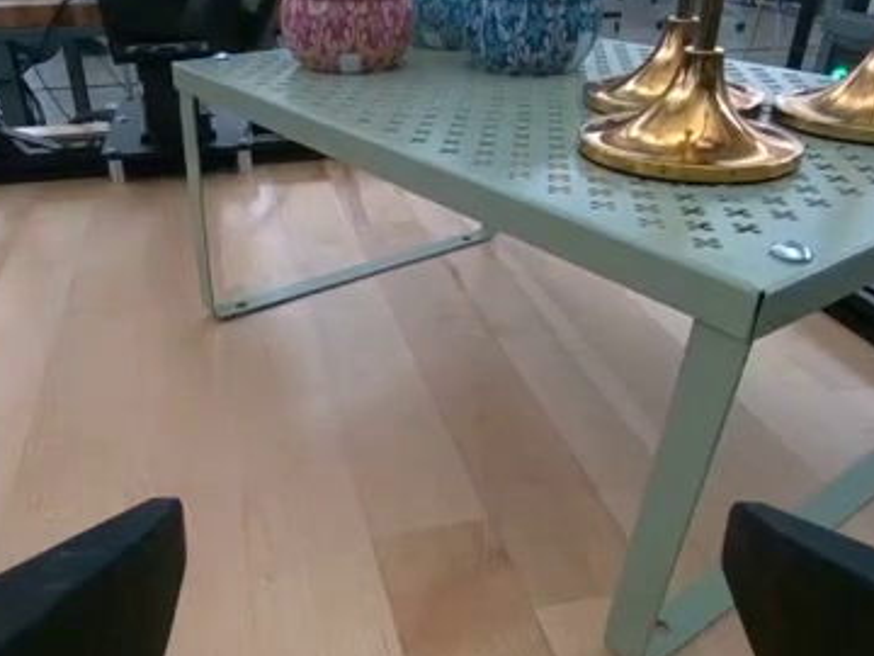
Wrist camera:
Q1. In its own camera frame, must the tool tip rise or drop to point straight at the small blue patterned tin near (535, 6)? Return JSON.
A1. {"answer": "up"}

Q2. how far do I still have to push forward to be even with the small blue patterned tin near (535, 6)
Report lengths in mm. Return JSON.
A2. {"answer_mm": 289}

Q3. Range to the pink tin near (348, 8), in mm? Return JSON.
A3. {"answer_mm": 349}

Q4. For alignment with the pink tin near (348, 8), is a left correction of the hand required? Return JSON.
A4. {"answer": true}

